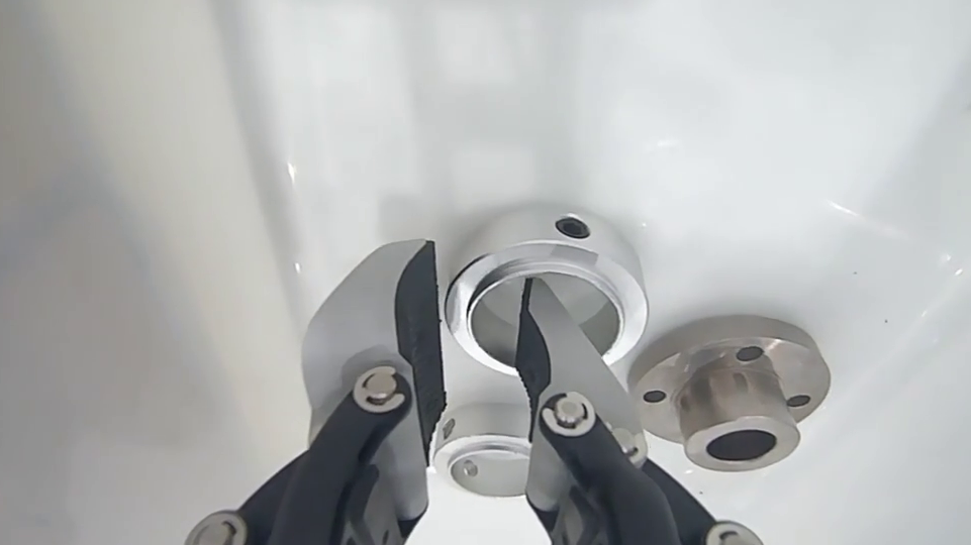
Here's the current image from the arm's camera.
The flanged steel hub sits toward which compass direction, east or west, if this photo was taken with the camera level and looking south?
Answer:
west
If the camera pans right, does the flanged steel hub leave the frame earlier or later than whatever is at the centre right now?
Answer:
later
